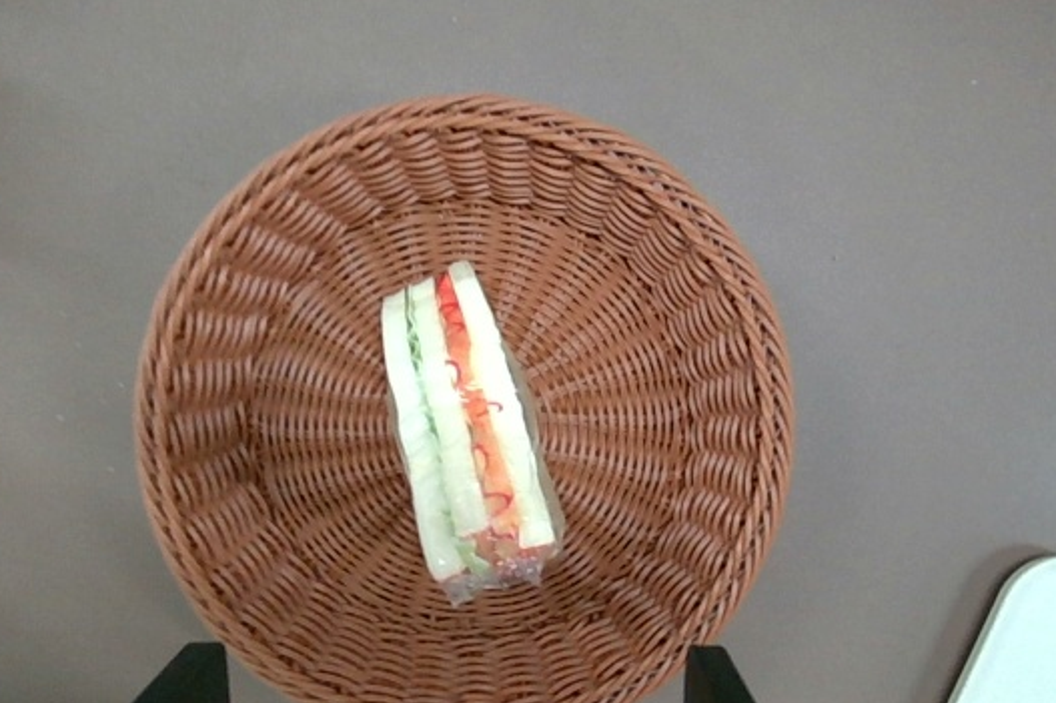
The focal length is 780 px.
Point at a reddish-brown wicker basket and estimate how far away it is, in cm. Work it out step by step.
Pixel: (628, 297)
Edge pixels: (137, 421), (790, 421)
Size in pixels = 790 - 137 = 653 px
Physical size ≈ 29.0 cm
Distance from the camera = focal length × physical size / size in pixels = 780 × 29.0 / 653 = 34.6 cm
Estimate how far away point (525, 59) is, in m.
0.383
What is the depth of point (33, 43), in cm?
37.7
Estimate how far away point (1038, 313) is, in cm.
40.1
